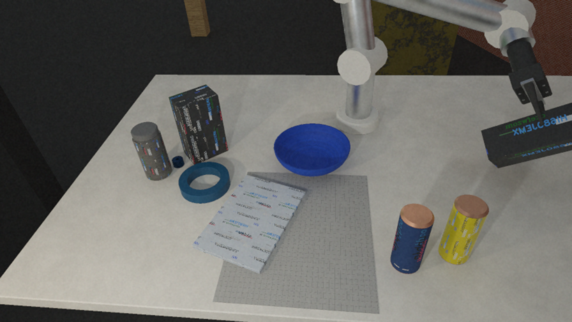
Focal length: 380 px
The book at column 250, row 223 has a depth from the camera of 77 cm.
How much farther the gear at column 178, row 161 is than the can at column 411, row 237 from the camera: 31 cm.
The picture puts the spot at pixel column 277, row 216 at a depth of 78 cm.
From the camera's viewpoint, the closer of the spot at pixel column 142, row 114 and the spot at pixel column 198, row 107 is the spot at pixel column 198, row 107.
